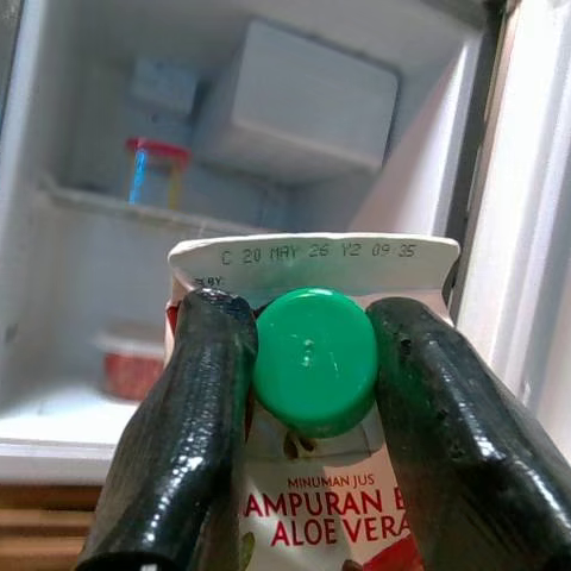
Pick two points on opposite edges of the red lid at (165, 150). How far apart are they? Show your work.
Actual span ≈ 6.0 cm
Opposite edges: (127, 142), (190, 155)
Span in pixels = √((190 − 127)² + (155 − 142)²) = 64 px
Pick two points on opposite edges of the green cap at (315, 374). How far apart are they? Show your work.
Actual span ≈ 2.8 cm
Opposite edges: (315, 288), (315, 437)
Span in pixels = 437 − 288 = 149 px
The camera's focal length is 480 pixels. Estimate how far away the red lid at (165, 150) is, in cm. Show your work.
Depth = focal length × actual span / span in pixels = 480 × 6.0 / 64 = 45.0 cm
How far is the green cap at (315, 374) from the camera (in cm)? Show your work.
Depth = focal length × actual span / span in pixels = 480 × 2.8 / 149 = 9.0 cm
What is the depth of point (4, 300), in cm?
34.0
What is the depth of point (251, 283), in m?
0.11
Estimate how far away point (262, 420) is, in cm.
9.8
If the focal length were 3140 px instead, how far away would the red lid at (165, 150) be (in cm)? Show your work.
Depth = focal length × actual span / span in pixels = 3140 × 6.0 / 64 = 294.4 cm
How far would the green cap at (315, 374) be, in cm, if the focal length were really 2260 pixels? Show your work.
Depth = focal length × actual span / span in pixels = 2260 × 2.8 / 149 = 42.5 cm
